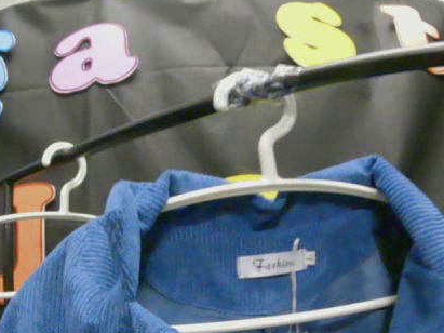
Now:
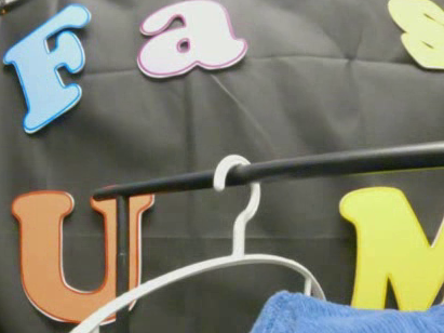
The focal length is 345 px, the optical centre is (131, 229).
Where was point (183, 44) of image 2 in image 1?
[86, 63]
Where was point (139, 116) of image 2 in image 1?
[47, 126]
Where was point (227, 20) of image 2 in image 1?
[124, 40]
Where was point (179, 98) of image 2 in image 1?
[80, 110]
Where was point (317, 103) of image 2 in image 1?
hidden
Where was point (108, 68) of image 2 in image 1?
[26, 86]
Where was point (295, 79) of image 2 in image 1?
[178, 88]
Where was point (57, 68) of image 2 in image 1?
out of view
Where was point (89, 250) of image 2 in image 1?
[3, 239]
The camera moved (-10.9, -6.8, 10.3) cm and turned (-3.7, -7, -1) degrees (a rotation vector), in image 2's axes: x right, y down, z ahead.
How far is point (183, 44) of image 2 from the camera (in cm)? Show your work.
Same point in image 1: (86, 63)
Lens distortion: too large to triangulate
Depth by eye: about 57.6 cm
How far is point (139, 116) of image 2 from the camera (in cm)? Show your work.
Same point in image 1: (47, 126)
Lens distortion: too large to triangulate
Depth by eye: about 59.3 cm
